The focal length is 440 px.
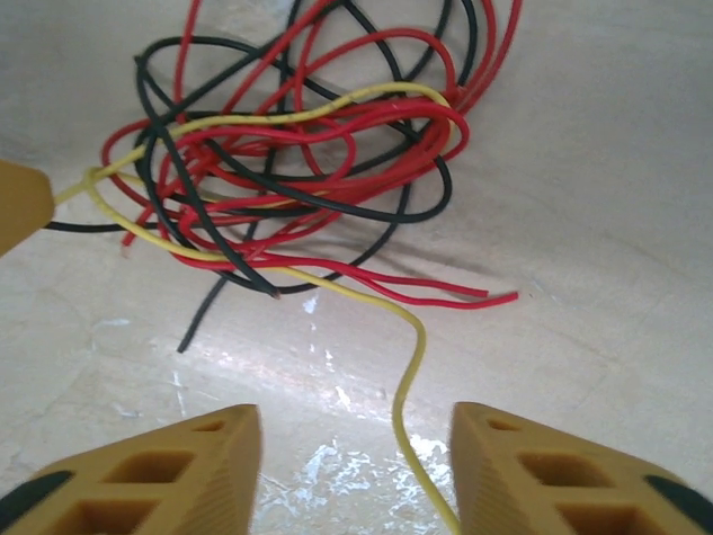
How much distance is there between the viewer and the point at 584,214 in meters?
0.179

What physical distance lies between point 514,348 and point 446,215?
6.4cm

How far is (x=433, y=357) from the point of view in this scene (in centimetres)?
19.5

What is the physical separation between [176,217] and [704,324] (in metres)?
0.217

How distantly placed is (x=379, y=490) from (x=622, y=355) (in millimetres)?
123

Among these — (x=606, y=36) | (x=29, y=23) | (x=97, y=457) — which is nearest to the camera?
(x=97, y=457)

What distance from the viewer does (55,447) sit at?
229 millimetres

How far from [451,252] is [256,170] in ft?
0.302

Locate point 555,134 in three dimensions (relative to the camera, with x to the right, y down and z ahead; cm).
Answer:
(8.0, -5.3, 17.7)

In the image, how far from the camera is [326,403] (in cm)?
20.5

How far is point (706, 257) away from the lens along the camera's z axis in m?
0.175

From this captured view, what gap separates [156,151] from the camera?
7.88 inches

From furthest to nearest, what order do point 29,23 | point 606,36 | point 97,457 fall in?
point 29,23
point 606,36
point 97,457

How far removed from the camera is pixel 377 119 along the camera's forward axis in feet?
0.508

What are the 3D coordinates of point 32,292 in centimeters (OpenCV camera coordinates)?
(-16.3, 1.2, 22.0)

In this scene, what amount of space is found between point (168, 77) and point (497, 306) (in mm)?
177

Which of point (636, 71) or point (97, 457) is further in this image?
point (636, 71)

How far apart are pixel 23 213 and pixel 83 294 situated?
0.099m

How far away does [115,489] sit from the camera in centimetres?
6.1

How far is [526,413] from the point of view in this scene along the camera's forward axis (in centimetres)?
19.2

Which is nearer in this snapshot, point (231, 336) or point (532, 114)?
point (532, 114)

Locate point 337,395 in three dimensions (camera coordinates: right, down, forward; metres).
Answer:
(-0.009, 0.059, 0.204)

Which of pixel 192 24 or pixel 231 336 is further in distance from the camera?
pixel 231 336
